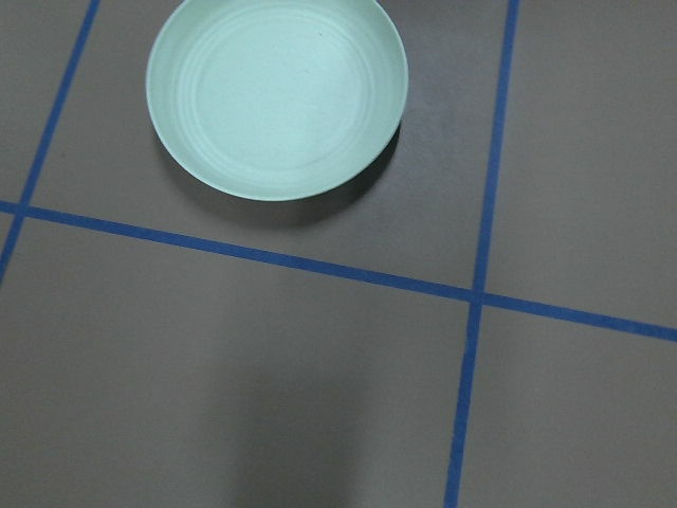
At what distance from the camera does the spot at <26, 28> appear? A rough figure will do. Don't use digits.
Nineteen inches
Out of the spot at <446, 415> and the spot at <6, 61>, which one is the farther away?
The spot at <6, 61>
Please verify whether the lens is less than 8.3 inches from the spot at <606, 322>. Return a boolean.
False
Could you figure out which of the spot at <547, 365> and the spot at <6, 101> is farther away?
The spot at <6, 101>
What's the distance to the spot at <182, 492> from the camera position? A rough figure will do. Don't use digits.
Fifteen inches
